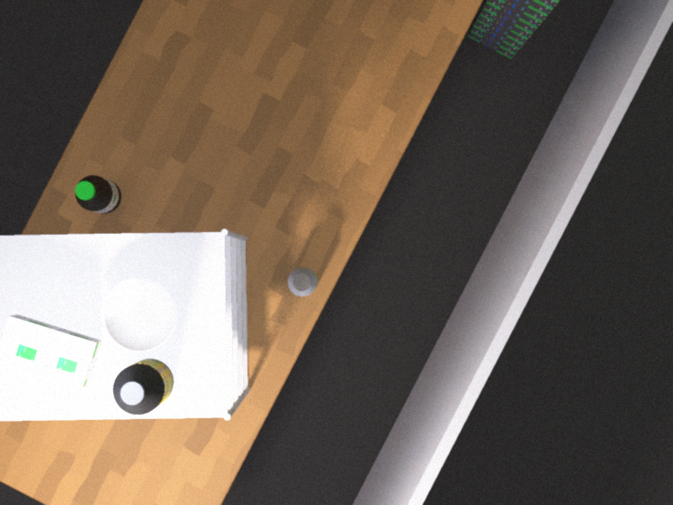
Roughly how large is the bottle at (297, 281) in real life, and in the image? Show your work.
Physical span ~ 4.8 cm
Edges: (288, 281), (316, 281)
Span in the image = 316 - 288 = 28 px
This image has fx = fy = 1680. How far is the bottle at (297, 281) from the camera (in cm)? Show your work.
Depth = focal length * physical span / span in the image = 1680 * 4.8 / 28 = 288.0 cm
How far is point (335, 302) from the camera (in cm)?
376.9
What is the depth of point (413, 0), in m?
2.949
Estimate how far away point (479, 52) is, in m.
3.773
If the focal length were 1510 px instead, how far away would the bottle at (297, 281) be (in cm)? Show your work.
Depth = focal length * physical span / span in the image = 1510 * 4.8 / 28 = 258.9 cm
